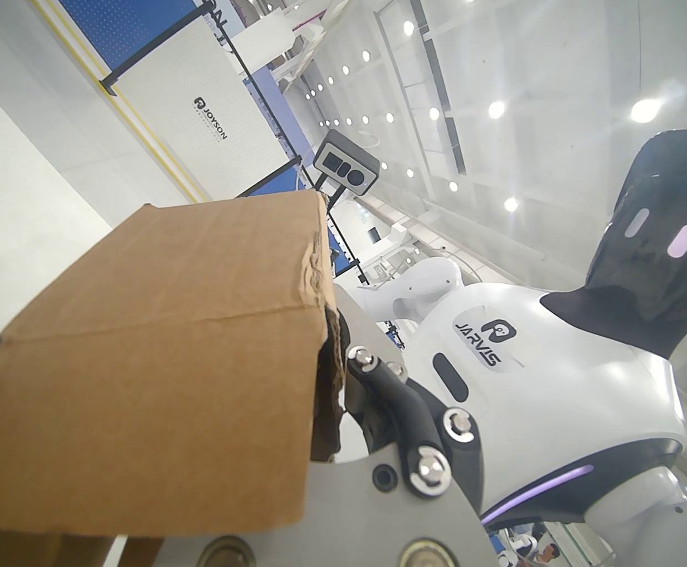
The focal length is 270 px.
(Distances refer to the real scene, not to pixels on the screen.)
distance from the spot at (423, 74) to the spot at (570, 225) = 3.65 m
the spot at (130, 107) range from camera = 2.23 m
the spot at (573, 300) observed depth = 0.34 m
the spot at (378, 355) depth estimate = 0.09 m
the spot at (415, 360) distance from lens = 0.38 m
